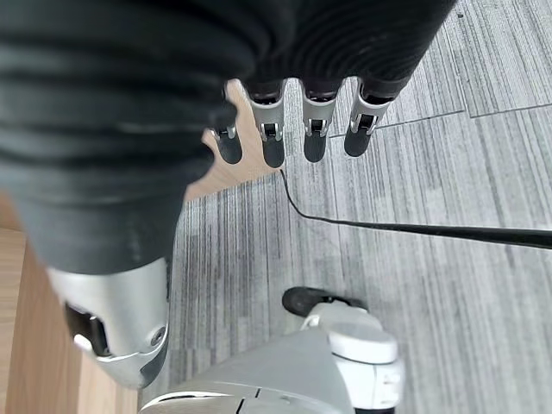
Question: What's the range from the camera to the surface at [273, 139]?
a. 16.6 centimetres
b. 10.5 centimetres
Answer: a

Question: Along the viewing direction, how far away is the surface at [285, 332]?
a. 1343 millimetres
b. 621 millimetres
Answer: b

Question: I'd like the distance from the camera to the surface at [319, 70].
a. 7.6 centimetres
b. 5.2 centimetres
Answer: a

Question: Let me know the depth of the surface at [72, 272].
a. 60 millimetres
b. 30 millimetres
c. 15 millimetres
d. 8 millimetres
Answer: a

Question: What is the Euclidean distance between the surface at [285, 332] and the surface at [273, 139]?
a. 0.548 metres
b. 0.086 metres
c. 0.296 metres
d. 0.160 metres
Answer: a

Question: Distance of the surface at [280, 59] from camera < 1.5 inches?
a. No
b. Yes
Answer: a

